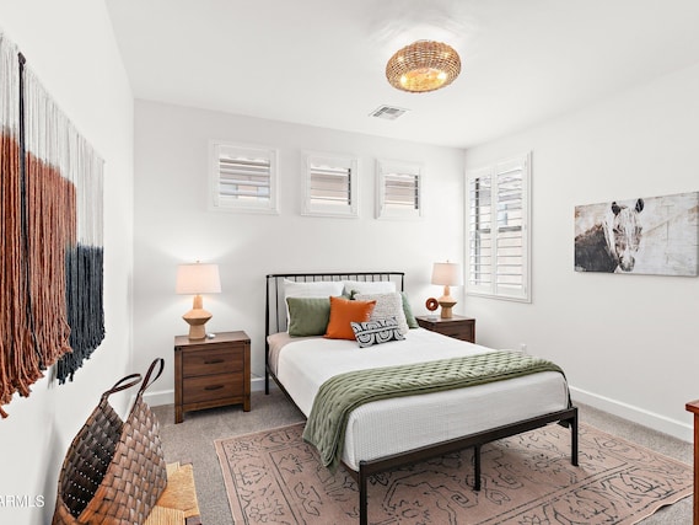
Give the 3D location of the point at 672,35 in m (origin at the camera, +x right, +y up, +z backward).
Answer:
(2.11, 1.48, -2.54)

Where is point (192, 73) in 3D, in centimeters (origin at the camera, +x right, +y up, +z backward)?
(-126, 151, -312)

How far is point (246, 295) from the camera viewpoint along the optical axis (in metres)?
4.01

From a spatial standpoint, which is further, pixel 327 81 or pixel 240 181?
pixel 240 181

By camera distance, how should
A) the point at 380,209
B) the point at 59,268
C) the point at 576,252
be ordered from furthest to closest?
the point at 380,209 → the point at 576,252 → the point at 59,268

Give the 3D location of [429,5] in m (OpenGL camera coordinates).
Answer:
(0.46, 1.48, -2.24)

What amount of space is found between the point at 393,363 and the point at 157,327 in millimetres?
2300

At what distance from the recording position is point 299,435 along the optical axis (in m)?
3.04

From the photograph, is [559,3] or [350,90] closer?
[559,3]

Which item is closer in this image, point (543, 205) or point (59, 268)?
point (59, 268)

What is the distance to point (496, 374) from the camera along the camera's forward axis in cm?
245

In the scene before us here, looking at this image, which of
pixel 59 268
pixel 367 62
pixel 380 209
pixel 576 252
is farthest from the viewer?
pixel 380 209

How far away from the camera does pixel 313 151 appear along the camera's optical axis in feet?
14.1

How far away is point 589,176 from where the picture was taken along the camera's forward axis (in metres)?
3.68

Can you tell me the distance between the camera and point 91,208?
1.83 meters

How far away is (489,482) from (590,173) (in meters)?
2.89

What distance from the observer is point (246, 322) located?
400 cm

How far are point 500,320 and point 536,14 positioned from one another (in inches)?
128

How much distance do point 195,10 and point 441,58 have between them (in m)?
1.53

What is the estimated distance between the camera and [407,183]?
4889 mm

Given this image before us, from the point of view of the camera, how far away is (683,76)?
2.98m

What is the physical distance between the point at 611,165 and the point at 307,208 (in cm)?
292

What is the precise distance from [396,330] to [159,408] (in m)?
2.29
